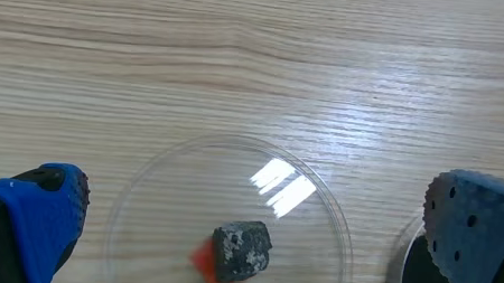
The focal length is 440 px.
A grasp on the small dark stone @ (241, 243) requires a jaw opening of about 2.0 cm.
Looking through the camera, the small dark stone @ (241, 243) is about 15.2 cm away.
